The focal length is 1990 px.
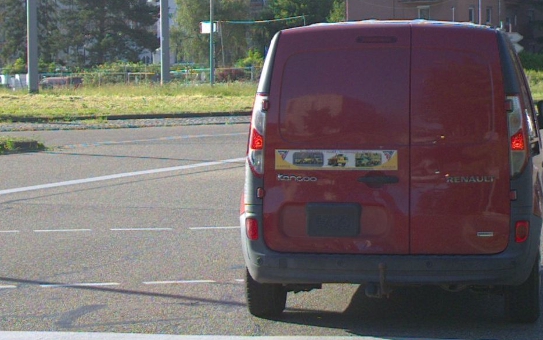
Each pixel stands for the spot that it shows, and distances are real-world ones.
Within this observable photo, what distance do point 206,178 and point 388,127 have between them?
44.7 ft

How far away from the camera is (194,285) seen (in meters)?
13.6

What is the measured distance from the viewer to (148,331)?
36.9ft

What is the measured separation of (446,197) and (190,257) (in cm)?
482

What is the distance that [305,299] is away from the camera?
11581 millimetres

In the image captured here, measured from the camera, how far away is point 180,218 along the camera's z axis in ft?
61.7

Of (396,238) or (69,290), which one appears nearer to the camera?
(396,238)

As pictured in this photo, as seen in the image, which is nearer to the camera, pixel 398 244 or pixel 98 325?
pixel 398 244

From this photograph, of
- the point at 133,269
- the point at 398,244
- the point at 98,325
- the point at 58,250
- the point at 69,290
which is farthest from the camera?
the point at 58,250

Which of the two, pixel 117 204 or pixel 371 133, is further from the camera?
pixel 117 204

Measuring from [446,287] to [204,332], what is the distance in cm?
145

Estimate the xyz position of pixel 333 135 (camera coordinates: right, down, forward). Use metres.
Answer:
(0.34, -0.19, 10.94)

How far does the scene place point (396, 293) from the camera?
10.8m

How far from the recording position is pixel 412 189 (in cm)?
1080

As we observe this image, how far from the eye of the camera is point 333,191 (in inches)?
430

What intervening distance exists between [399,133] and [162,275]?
3.67 m

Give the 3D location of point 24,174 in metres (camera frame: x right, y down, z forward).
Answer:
(-3.11, 0.05, 25.10)

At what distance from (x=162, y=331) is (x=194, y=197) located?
1002 cm

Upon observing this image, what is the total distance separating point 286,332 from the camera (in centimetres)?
1121

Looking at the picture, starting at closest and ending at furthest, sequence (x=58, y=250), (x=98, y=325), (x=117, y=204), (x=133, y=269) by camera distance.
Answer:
(x=98, y=325), (x=133, y=269), (x=58, y=250), (x=117, y=204)

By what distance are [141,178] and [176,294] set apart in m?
11.5

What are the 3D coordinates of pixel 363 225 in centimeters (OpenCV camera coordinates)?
(50, 30, 1091)

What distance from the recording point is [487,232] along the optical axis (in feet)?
35.5
